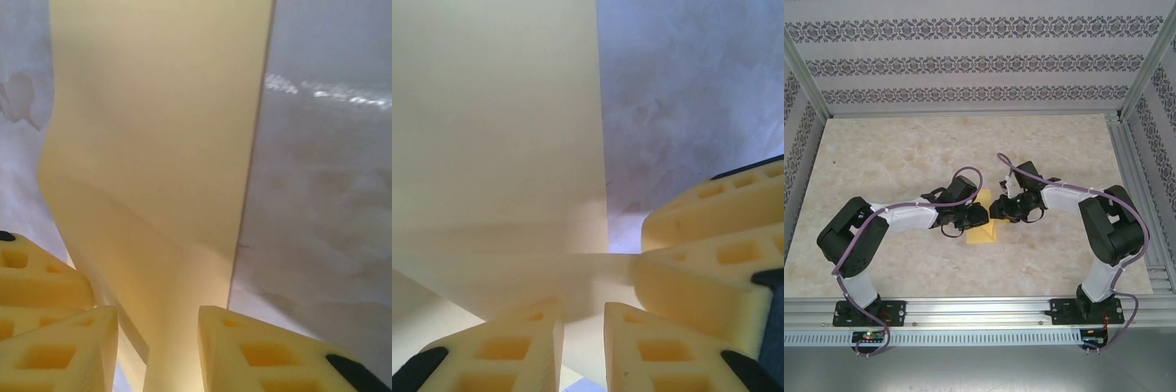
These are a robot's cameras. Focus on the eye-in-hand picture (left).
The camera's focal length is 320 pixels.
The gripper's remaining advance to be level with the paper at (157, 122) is 4.0 centimetres.
